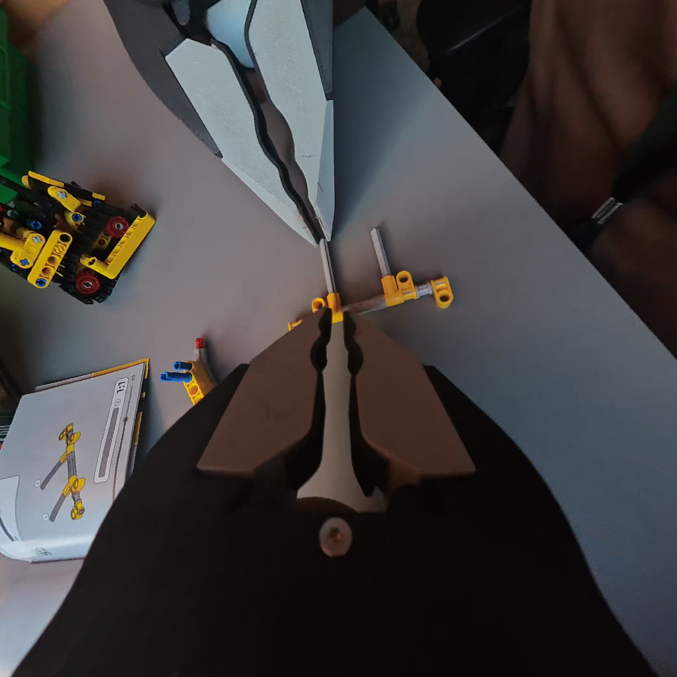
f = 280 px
<question>Is the partly built yellow-and-black vehicle at pixel (66,238) nearer to the camera than pixel (577,106), or the other way round?</question>
<answer>pixel (577,106)</answer>
<question>Which of the two, pixel (126,203) or pixel (273,394), is further from the camera?</question>
<answer>pixel (126,203)</answer>
<question>In terms of depth, which comes first from the camera: pixel (461,11) or pixel (370,36)?</question>
<answer>pixel (370,36)</answer>
<question>Along the viewing direction, how far away is pixel (195,292) (centimeters)?</question>
<answer>19.4 cm</answer>
<question>what is distance of pixel (103,177) to the camera
Measure in centimeters.</question>
<answer>24.3 cm</answer>
